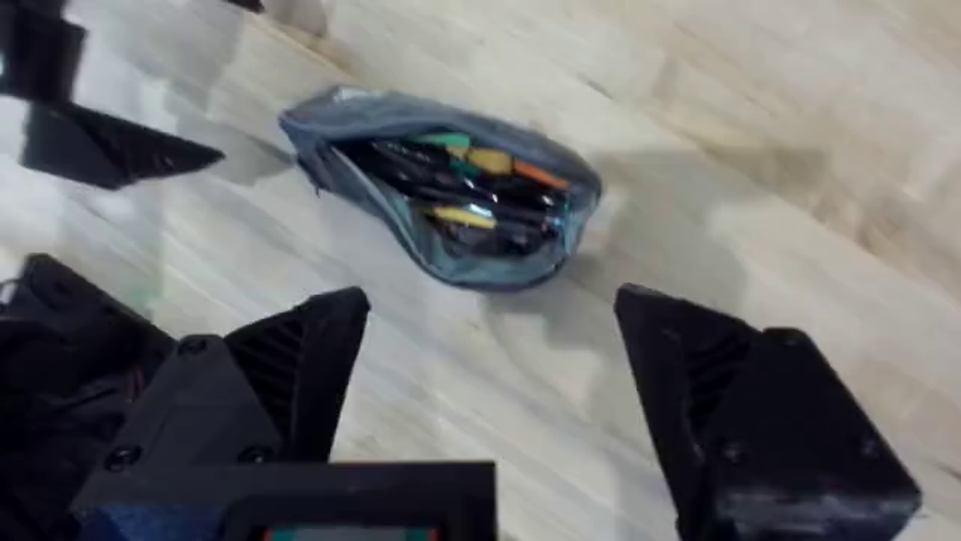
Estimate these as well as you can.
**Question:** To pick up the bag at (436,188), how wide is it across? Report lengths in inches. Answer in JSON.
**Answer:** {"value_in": 3.8}

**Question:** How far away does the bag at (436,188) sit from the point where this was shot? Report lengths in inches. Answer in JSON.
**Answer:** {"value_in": 16.1}

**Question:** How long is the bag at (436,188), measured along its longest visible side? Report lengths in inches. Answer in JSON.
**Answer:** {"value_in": 8.4}

